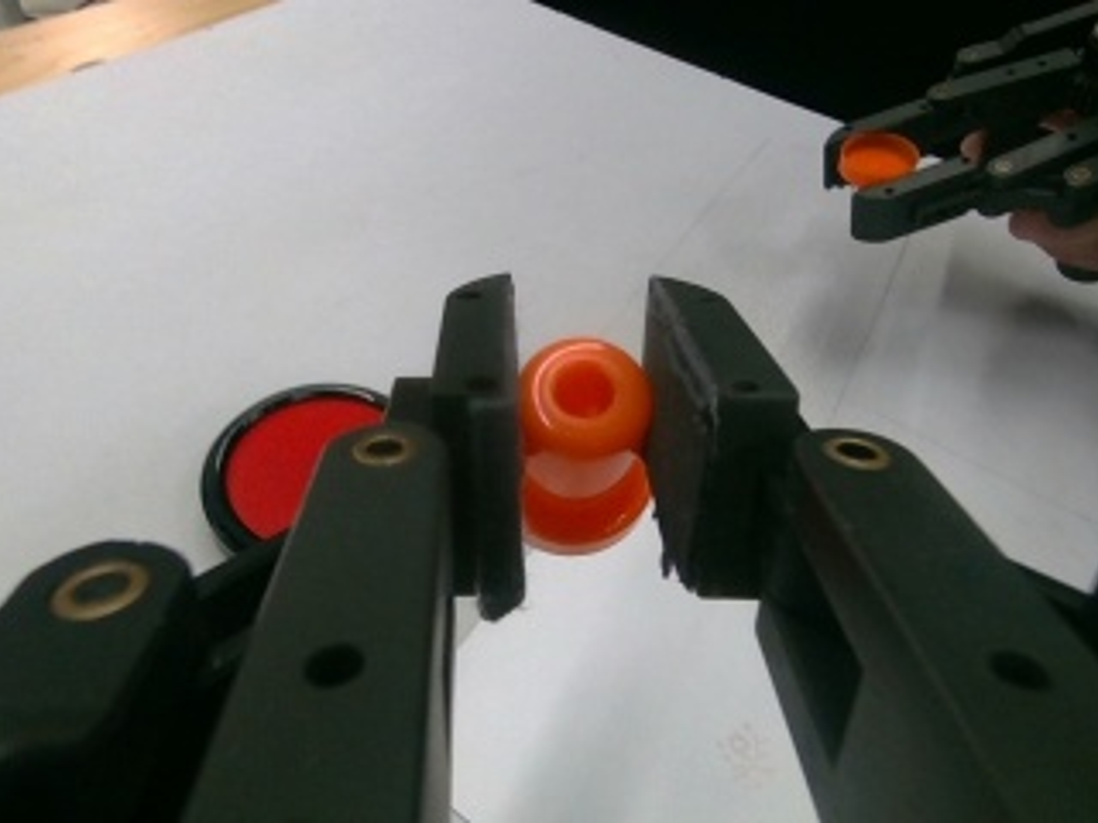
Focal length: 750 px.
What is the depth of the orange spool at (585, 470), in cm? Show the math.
Physical size ≈ 3.2 cm
Endpoints: (585, 341), (585, 553)
Apparent size = 553 − 341 = 212 px
Distance = focal length × physical size / apparent size = 750 × 3.2 / 212 = 11.3 cm
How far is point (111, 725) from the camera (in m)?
0.048
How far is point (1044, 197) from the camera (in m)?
0.249
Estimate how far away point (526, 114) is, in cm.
40.5
